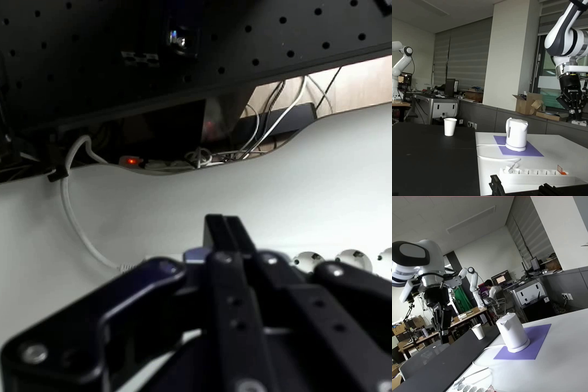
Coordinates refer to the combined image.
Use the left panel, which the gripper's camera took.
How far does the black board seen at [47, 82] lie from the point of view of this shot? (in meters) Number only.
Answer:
0.351
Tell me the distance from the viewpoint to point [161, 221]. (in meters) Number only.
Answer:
0.460
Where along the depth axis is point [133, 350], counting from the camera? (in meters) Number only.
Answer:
0.110
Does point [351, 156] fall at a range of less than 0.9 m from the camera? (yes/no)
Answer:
yes
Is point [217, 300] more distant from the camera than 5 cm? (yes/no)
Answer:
yes
